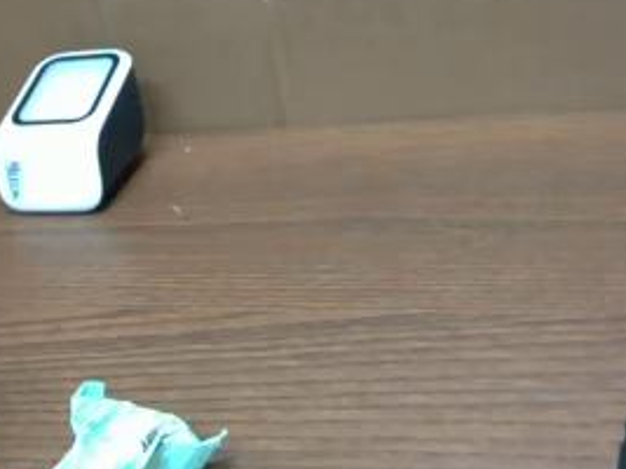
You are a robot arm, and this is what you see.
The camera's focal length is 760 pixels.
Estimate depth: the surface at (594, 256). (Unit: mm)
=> Roughly 438 mm.
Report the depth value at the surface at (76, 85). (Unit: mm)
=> The surface at (76, 85) sits about 576 mm away.
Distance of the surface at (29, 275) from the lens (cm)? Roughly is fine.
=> It's 50 cm away.
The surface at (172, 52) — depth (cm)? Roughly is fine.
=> It's about 64 cm away.
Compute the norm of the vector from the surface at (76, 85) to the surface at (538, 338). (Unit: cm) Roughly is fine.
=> Estimated: 39 cm.
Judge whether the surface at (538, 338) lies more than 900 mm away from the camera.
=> No
